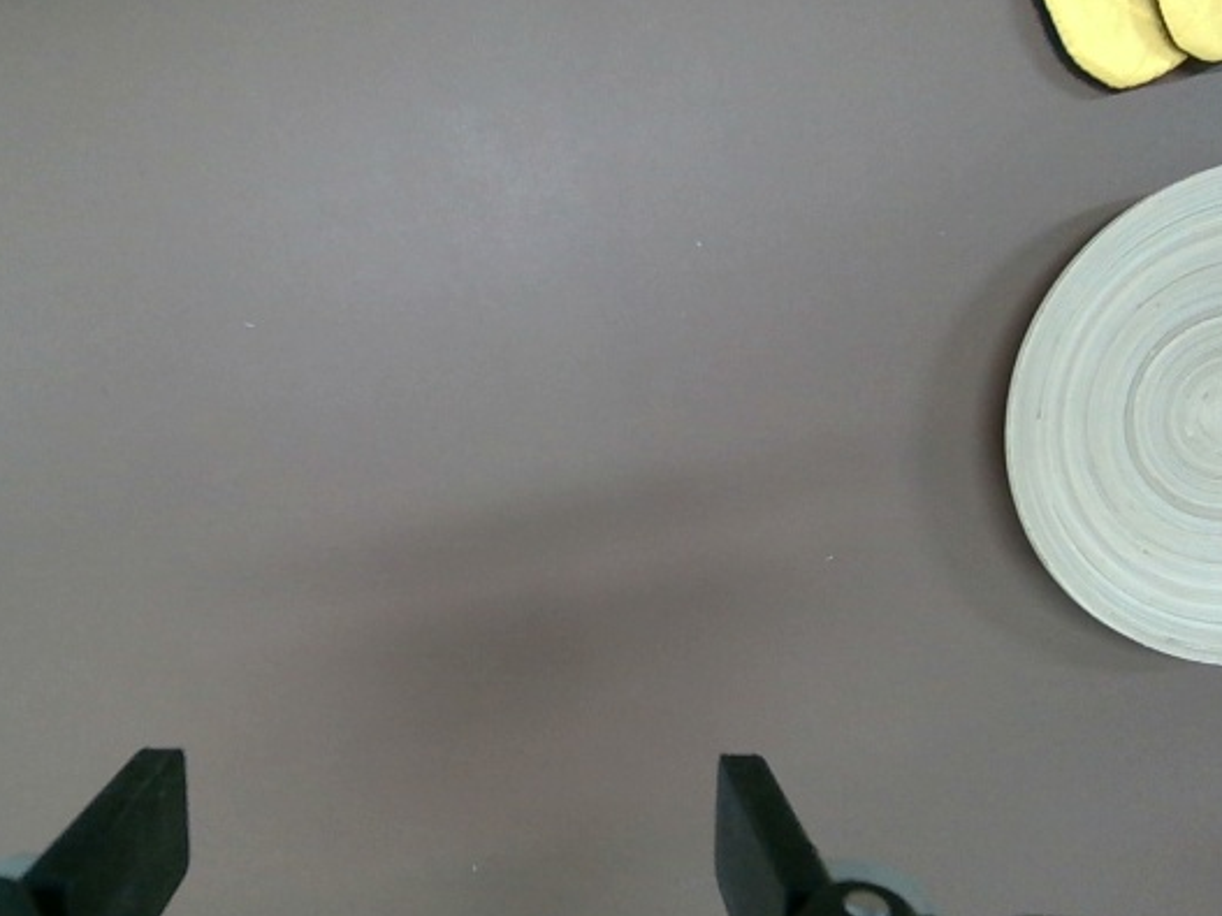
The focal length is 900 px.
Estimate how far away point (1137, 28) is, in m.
0.500
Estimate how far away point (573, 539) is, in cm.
56.8
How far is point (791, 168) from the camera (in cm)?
53.5
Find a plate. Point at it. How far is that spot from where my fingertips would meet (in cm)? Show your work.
Where the fingertips would meet: pixel (456, 771), depth: about 16.4 cm
Plate: pixel (1125, 409), depth: about 52.9 cm
Forward = object depth - fingertip depth = 52.9 - 16.4 = 36.5 cm
Right of the fingertips: about 37.5 cm
Down from the fingertips: about -7.6 cm
Distance = sqrt(forward^2 + right^2 + down^2) = sqrt(36.5^2 + 37.5^2 + (-7.6)^2) = 52.9 cm
